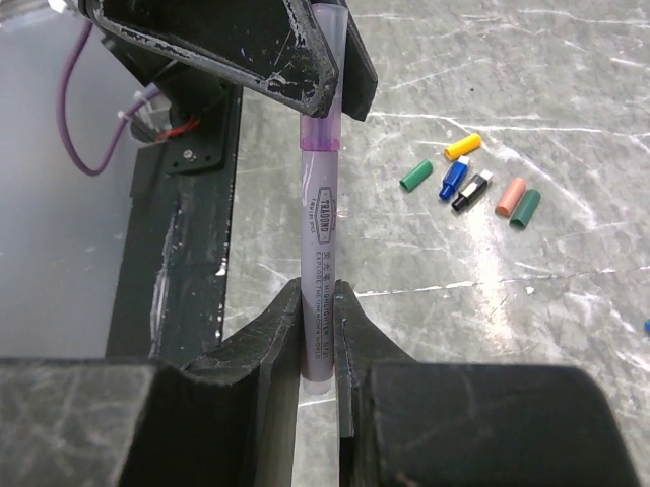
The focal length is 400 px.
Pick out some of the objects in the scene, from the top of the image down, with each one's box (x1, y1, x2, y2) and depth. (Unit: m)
1. yellow marker cap: [445, 133, 481, 160], 0.349 m
2. blue marker cap: [439, 156, 469, 201], 0.334 m
3. green marker cap: [399, 159, 434, 192], 0.351 m
4. orange marker cap: [496, 178, 526, 217], 0.316 m
5. green marker cap: [510, 190, 541, 229], 0.314 m

